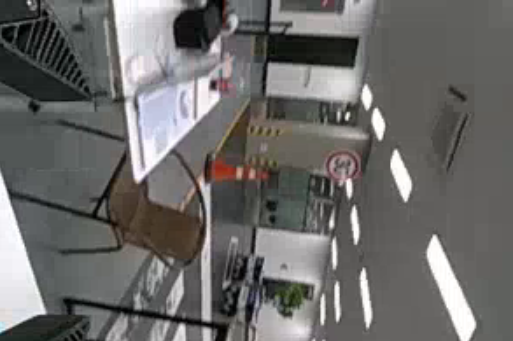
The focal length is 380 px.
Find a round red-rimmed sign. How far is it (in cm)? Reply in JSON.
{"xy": [344, 161], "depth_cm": 484.1}
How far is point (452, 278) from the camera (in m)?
3.390
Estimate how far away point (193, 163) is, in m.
4.694
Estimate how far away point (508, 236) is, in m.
2.691
